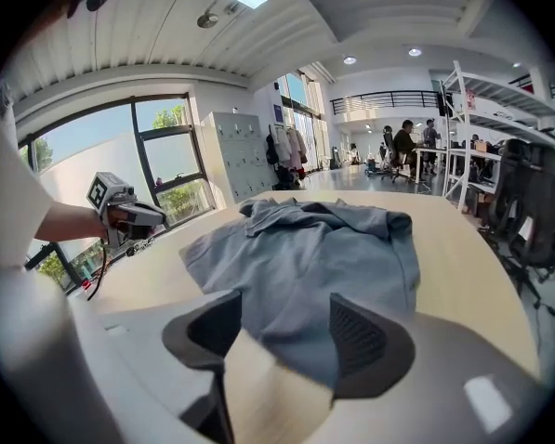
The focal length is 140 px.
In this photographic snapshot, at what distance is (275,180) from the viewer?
3.264 m

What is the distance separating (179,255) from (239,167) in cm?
196.9

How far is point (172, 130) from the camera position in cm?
171.0

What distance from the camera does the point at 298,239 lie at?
269 millimetres

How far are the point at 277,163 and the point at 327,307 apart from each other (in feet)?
10.730

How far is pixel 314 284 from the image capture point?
165mm

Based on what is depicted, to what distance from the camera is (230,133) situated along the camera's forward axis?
1.815m

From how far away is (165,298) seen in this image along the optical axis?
210 mm

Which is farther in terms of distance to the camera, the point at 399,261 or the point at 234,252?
the point at 234,252

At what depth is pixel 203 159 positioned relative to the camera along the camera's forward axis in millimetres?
2154

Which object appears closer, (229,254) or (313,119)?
(229,254)

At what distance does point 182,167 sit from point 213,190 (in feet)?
2.137

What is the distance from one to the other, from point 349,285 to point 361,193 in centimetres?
53.5

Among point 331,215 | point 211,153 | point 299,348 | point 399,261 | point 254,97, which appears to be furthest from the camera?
point 254,97

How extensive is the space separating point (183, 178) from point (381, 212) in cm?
258.9

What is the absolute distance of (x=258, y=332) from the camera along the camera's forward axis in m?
0.126

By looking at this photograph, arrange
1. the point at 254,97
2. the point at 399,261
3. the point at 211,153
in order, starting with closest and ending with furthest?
1. the point at 399,261
2. the point at 211,153
3. the point at 254,97

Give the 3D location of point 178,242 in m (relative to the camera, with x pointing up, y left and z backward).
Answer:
(-0.074, 0.362, -0.450)

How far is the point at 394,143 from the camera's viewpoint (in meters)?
2.083

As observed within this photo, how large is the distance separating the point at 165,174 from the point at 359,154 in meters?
6.782

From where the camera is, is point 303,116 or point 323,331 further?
point 303,116

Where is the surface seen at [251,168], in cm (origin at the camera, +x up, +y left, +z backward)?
(87.7, 43.0, -221.0)

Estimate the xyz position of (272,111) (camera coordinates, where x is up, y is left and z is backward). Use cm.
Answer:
(272.8, 13.9, -293.3)
